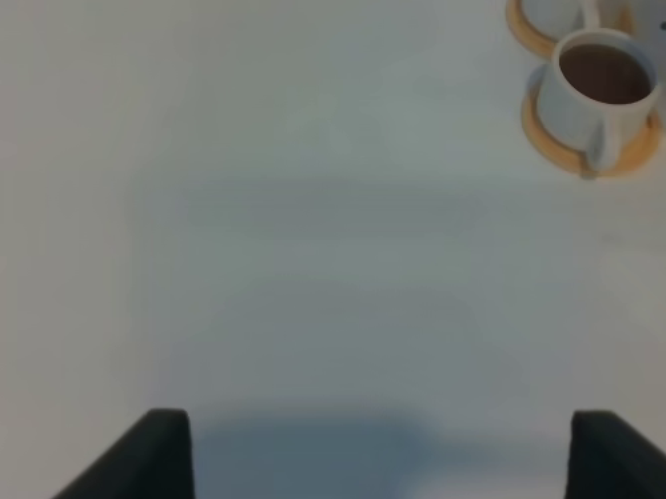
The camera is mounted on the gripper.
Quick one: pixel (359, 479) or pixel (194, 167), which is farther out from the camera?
Pixel (194, 167).
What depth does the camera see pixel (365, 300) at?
14.5 inches.
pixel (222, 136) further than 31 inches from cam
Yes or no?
No.
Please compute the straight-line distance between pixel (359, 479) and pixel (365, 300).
3.2 inches.
